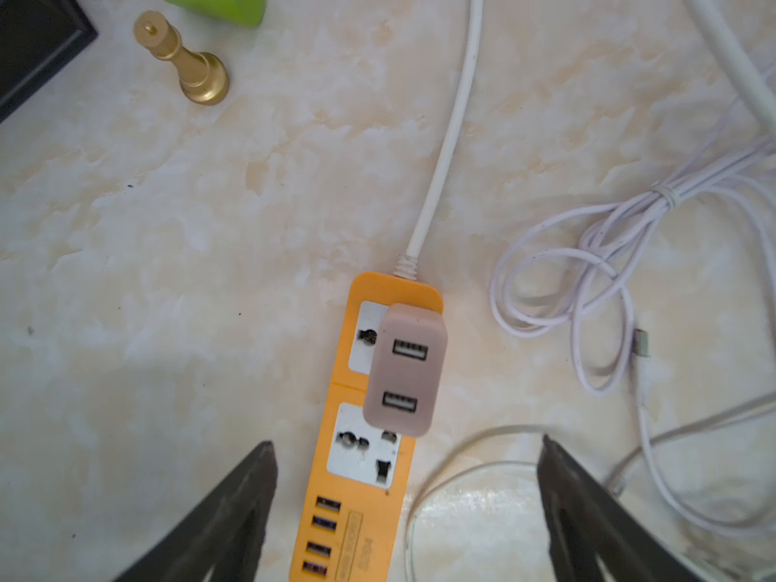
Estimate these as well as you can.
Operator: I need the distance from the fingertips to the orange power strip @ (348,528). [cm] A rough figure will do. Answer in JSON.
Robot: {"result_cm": 10}
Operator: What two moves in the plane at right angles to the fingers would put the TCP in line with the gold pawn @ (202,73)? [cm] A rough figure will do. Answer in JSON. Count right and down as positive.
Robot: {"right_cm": -12, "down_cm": -10}
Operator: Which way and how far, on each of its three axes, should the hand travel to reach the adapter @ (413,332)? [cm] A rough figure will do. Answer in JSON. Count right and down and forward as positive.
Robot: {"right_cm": 0, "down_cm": -2, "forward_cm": 4}
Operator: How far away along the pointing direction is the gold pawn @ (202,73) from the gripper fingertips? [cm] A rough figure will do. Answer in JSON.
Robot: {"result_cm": 16}
